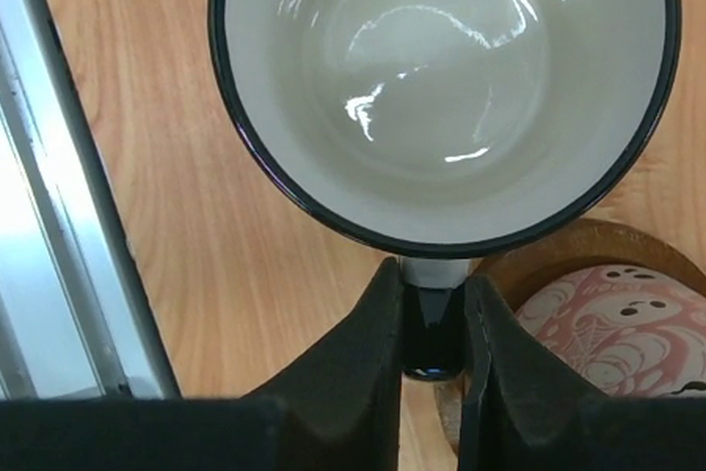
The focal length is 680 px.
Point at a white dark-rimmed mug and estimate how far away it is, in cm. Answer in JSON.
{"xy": [444, 24], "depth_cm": 13.9}
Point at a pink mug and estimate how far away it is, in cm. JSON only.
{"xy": [687, 330], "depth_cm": 15.7}
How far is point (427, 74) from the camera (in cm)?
14.0
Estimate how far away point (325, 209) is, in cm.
12.1
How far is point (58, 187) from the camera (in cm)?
22.0
